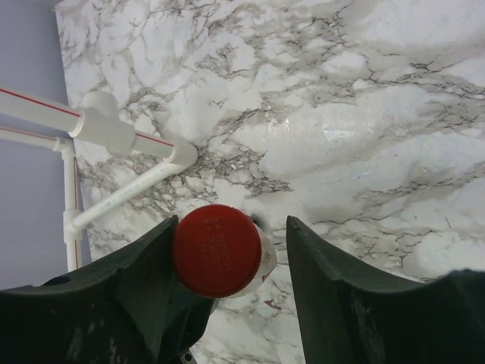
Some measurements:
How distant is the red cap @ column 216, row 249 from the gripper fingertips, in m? 0.027 m
